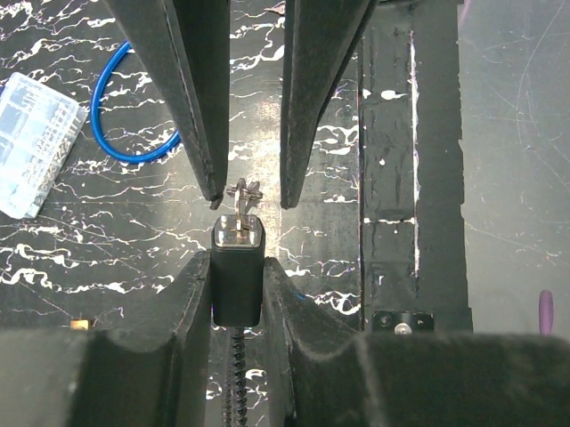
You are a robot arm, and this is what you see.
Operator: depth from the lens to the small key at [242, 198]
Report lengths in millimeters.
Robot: 129
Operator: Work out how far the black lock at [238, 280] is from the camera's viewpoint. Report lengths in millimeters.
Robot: 127
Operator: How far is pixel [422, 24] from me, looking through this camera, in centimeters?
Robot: 52.8
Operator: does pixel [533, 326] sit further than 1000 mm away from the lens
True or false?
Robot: False.
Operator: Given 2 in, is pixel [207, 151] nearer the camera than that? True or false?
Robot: False.
